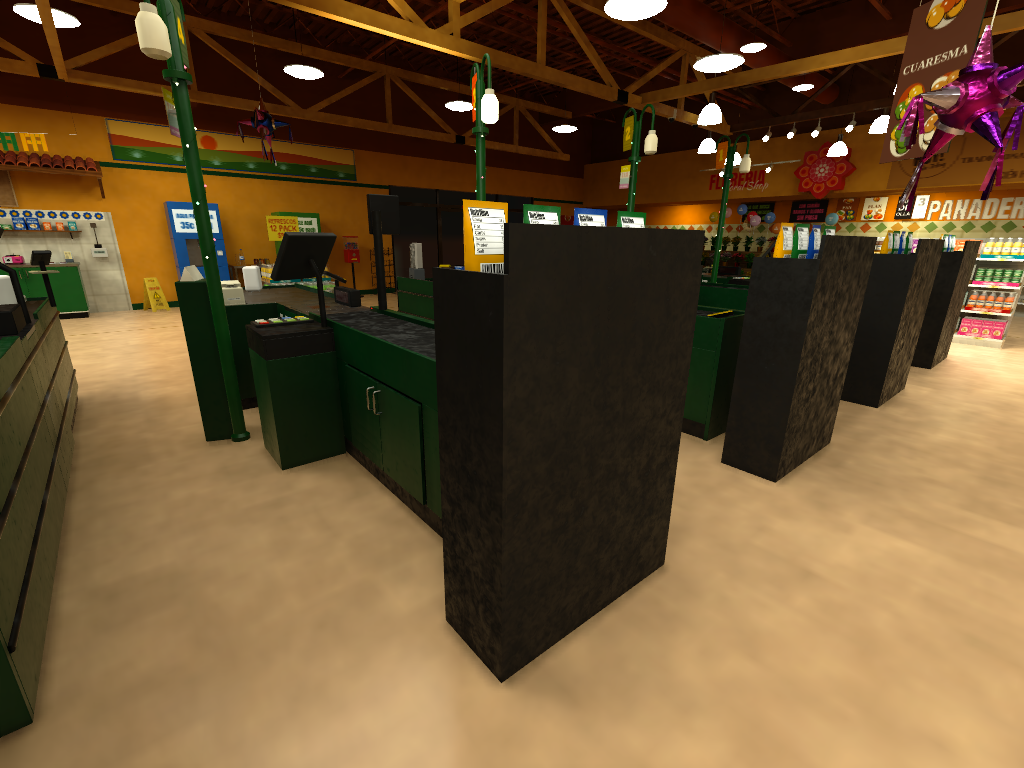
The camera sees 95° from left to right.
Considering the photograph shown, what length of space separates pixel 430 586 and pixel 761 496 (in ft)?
6.259

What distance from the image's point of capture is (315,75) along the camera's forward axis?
7546 mm

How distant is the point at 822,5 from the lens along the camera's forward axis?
8.298m

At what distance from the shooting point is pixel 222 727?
1.375 meters

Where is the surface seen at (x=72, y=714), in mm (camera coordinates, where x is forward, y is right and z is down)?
(1407, -1324, 996)

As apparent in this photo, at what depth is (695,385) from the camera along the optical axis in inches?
132.36

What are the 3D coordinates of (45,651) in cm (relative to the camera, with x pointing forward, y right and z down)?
(161.7, -161.6, 92.7)

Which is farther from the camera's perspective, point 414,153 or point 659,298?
point 414,153

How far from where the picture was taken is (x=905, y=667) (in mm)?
1596

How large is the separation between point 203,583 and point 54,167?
30.154 feet

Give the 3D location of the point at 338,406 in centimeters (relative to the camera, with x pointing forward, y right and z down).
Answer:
(301.1, -111.9, 14.5)

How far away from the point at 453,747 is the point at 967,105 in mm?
3341

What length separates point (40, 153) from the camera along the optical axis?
7662mm

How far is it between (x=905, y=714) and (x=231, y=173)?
11682 millimetres

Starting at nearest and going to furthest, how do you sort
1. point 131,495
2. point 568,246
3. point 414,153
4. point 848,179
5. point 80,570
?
1. point 568,246
2. point 80,570
3. point 131,495
4. point 848,179
5. point 414,153

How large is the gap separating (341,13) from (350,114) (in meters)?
6.593

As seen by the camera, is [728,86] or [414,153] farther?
[414,153]

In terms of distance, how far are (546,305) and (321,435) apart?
2.240 m

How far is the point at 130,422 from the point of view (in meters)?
3.589

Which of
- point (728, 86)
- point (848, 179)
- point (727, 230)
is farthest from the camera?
point (727, 230)

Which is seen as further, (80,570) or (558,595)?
(80,570)

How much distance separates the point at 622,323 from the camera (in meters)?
1.480

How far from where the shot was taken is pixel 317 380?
2.885 meters
